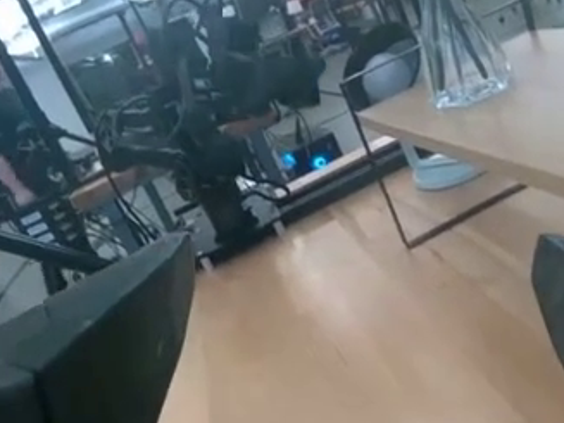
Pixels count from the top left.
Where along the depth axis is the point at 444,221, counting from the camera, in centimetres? 57.6 centimetres
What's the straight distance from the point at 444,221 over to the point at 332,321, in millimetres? 170 millimetres
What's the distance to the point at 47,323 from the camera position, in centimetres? 7.1 centimetres
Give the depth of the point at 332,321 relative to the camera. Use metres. 0.500 metres
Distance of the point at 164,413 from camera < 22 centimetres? no
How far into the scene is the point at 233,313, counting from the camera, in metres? 0.605 metres
